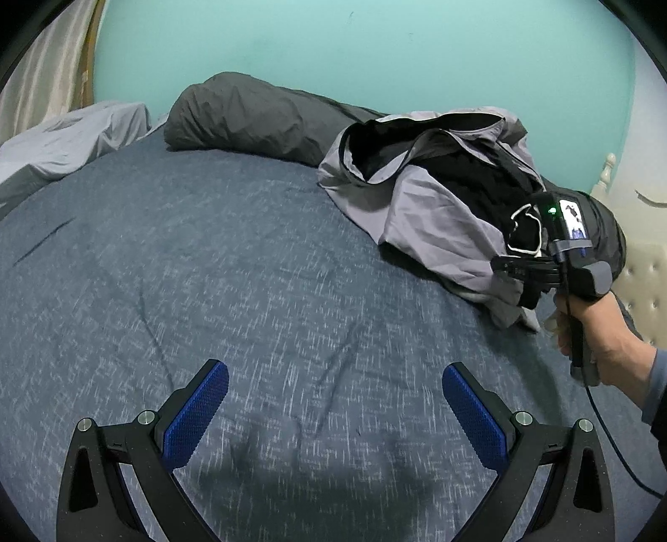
<question>Point x=308, y=394 or point x=410, y=165, farther from camera?
[1] point x=410, y=165 [2] point x=308, y=394</question>
<answer>1</answer>
<question>Distance between point x=410, y=165 and point x=281, y=314 please
[1] 33.9 centimetres [2] 18.4 centimetres [3] 62.5 centimetres</question>
<answer>1</answer>
<question>At what distance from the camera does point x=311, y=463 appear?
[1] 37.8 centimetres [2] 24.2 centimetres [3] 15.5 centimetres [4] 59.2 centimetres</question>
<answer>3</answer>
<question>Estimate the camera's range to point x=281, y=314.
[1] 15.4 centimetres [2] 78.6 centimetres [3] 45.7 centimetres [4] 26.5 centimetres</question>
<answer>4</answer>
<question>How far back from the lens is point x=269, y=334?
[1] 24.2 centimetres [2] 35.5 centimetres</question>
<answer>1</answer>
<question>Next: depth of point x=344, y=221 minus depth of point x=511, y=386.
[1] 10.3 centimetres [2] 21.5 centimetres</question>
<answer>2</answer>
<question>For the log: distance between point x=269, y=334 and point x=308, y=394?
[1] 5.1 centimetres [2] 7.1 centimetres [3] 10.1 centimetres [4] 3.6 centimetres</question>
<answer>2</answer>
